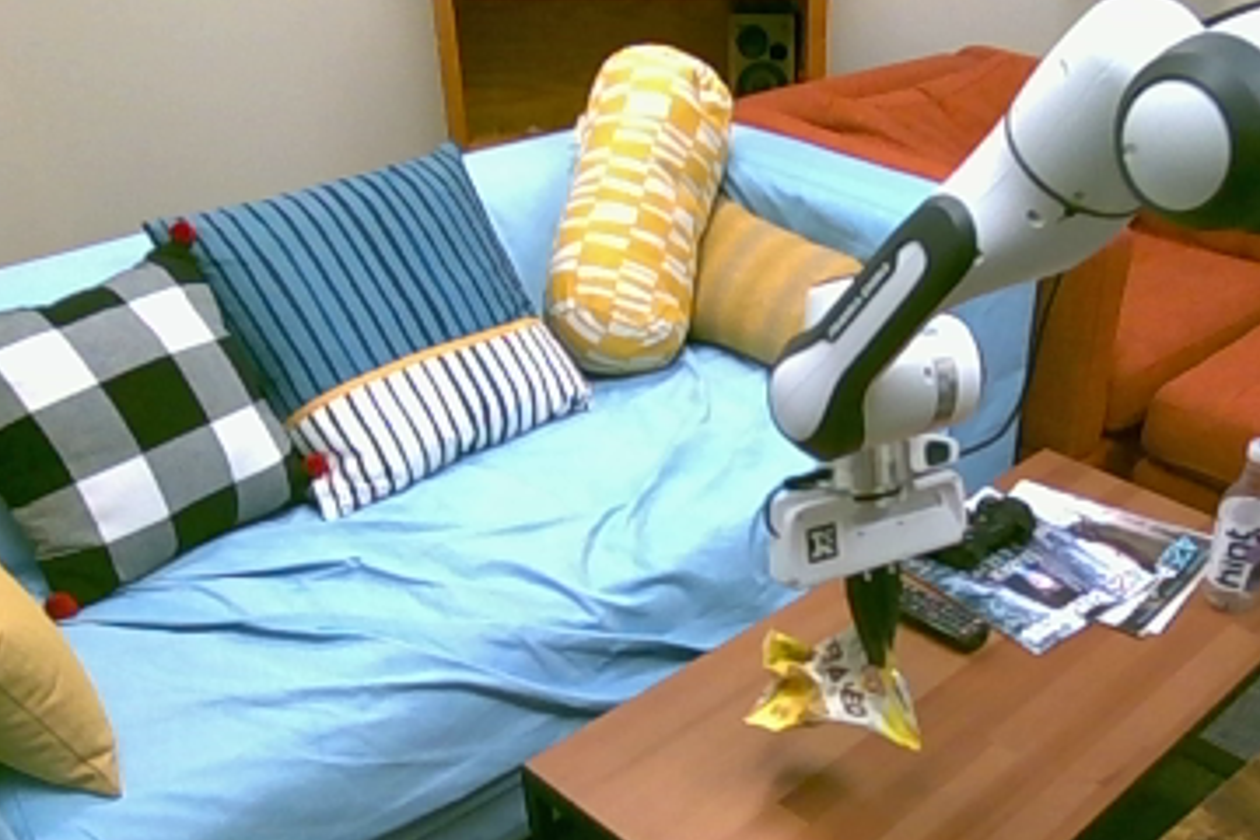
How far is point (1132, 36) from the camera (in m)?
0.824
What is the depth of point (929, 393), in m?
1.084
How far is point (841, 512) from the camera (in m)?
1.207
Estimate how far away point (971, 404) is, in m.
1.116
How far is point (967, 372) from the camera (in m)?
1.100
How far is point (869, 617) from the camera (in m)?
1.258
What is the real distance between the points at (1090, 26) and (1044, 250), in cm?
14.0
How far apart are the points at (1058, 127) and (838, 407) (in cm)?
26.2
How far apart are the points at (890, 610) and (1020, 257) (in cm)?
41.8
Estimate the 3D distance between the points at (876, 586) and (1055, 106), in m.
0.493
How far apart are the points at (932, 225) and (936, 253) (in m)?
0.019
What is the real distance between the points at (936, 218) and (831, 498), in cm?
32.2
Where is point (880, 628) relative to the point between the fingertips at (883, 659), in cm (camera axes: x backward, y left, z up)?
2.3, 0.5, 2.9
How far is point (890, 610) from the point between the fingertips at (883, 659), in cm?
5.0
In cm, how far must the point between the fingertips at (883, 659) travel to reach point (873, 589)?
7.5
